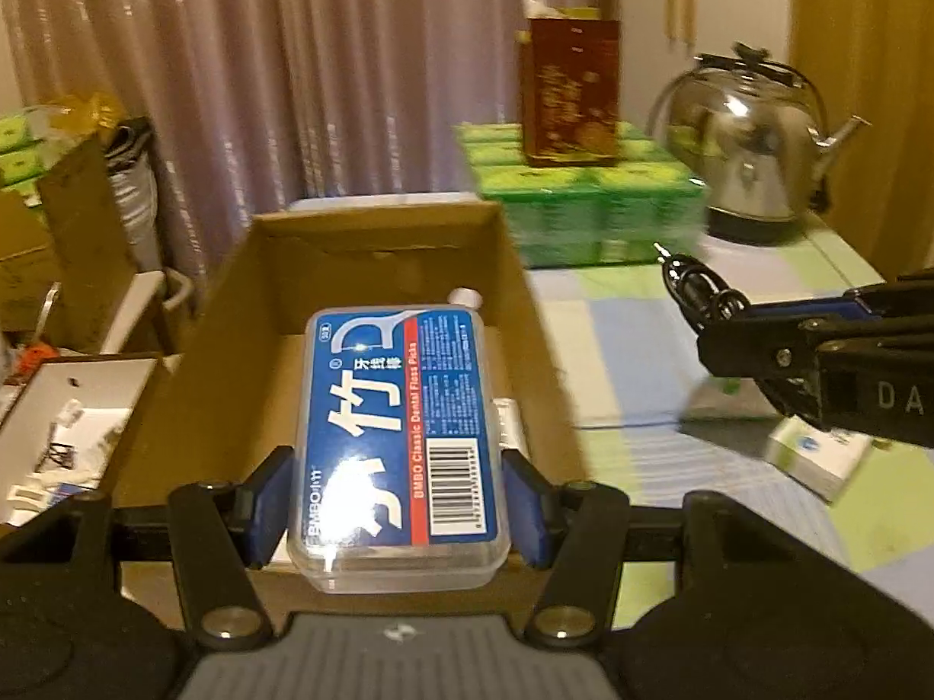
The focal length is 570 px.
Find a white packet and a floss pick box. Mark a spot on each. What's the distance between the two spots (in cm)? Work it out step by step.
White packet: at (815, 455), depth ≈ 35.1 cm
Floss pick box: at (404, 432), depth ≈ 14.9 cm
Offset in the image plane ≈ 31.4 cm
Depth offset = 35.1 - 14.9 = 20.2 cm
Straight-line distance = sqrt(offset in the image plane^2 + depth offset^2) = sqrt(31.4^2 + 20.2^2) = 37.3 cm
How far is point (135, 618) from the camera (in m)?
0.059
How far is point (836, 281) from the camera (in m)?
0.572
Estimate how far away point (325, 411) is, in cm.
15.3
